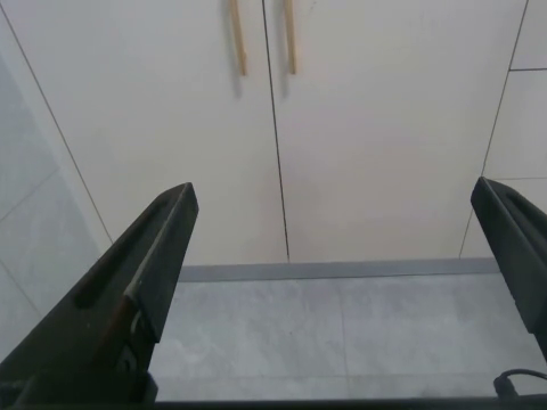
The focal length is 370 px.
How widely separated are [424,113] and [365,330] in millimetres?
511

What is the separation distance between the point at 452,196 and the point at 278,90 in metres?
0.425

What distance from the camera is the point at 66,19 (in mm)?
593

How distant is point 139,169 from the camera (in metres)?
0.752

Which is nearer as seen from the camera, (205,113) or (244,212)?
(205,113)

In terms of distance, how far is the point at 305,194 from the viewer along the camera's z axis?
0.771 meters

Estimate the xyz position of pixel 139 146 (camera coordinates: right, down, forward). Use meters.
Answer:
(-0.249, -0.110, 0.720)

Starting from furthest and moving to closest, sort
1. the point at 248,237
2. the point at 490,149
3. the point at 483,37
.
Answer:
the point at 248,237 > the point at 490,149 > the point at 483,37

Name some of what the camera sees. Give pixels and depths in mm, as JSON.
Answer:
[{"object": "grey floor", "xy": [333, 330], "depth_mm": 866}]

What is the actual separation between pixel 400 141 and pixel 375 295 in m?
0.430

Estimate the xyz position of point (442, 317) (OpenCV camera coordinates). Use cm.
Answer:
(40.7, 27.1, 85.5)

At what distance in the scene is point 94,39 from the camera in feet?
1.996

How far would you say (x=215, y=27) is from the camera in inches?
23.07

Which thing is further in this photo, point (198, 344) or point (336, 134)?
point (198, 344)

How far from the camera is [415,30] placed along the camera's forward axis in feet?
1.867

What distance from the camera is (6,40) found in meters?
0.617

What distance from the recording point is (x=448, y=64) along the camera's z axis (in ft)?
1.957

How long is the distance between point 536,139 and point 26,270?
37.67 inches
